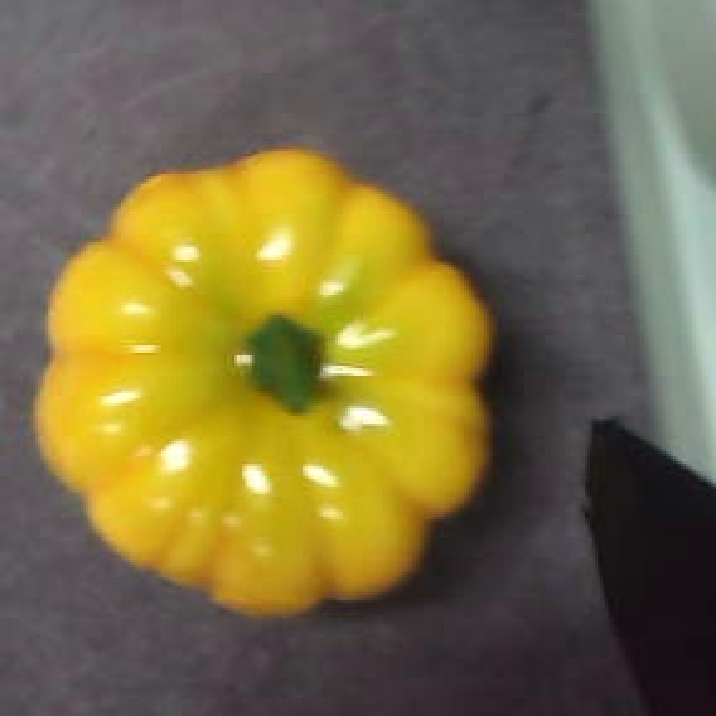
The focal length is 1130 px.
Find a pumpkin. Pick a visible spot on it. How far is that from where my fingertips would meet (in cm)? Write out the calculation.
Where the fingertips would meet: pixel (271, 463), depth: about 12.3 cm
Pumpkin: pixel (268, 379), depth: about 17.9 cm
Forward = object depth - fingertip depth = 17.9 - 12.3 = 5.6 cm
Right of the fingertips: about 0.0 cm
Down from the fingertips: about 0.0 cm
Distance = sqrt(forward^2 + right^2 + down^2) = sqrt(5.6^2 + 0.0^2 + 0.0^2) = 5.6 cm
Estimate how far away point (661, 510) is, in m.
0.10
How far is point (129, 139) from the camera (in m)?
0.25
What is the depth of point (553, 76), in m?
0.25
